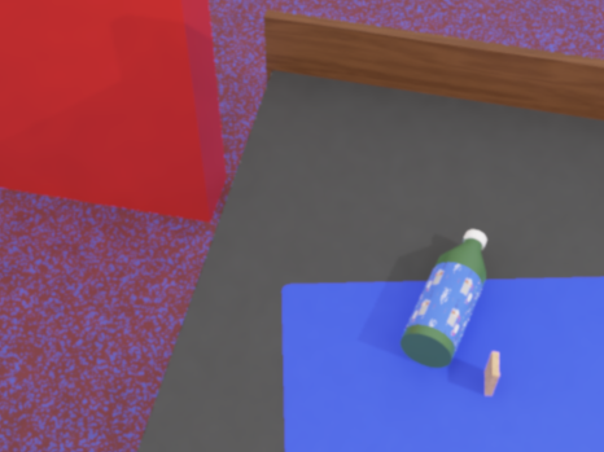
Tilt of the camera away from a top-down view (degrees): 40 degrees
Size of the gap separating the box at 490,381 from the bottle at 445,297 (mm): 41 mm
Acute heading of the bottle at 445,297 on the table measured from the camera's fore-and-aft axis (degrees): 25 degrees
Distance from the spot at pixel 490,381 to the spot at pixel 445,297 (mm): 118 mm
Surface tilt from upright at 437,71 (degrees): 0 degrees
